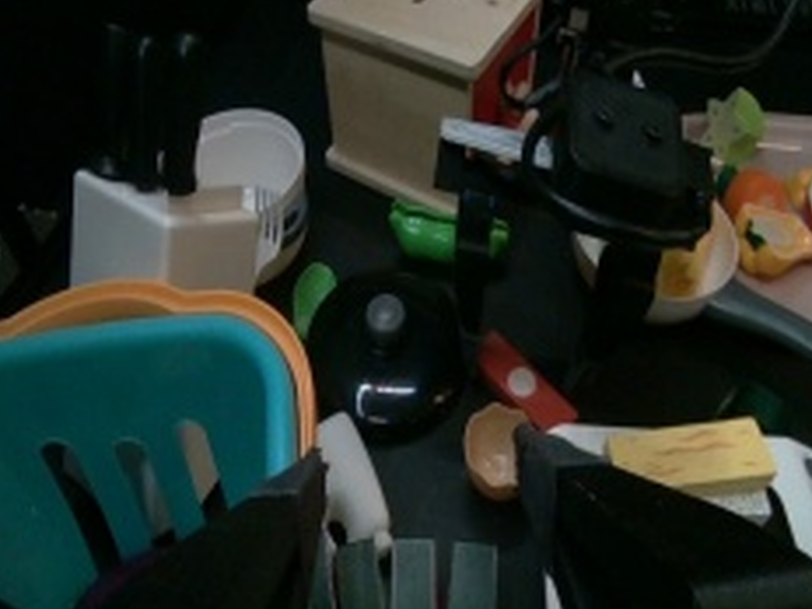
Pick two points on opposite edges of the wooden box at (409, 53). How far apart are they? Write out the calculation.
Actual size ≈ 15.5 cm
Opposite edges: (309, 13), (497, 90)
Apparent size = √((497 − 309)² + (90 − 13)²) = 203 px
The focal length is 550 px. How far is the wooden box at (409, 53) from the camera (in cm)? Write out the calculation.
Distance from the camera = focal length × actual size / apparent size = 550 × 15.5 / 203 = 42.0 cm
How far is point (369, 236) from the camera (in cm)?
45.9
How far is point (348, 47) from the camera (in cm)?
43.5
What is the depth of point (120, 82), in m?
0.256
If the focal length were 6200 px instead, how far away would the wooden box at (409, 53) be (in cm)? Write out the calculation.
Distance from the camera = focal length × actual size / apparent size = 6200 × 15.5 / 203 = 473.4 cm
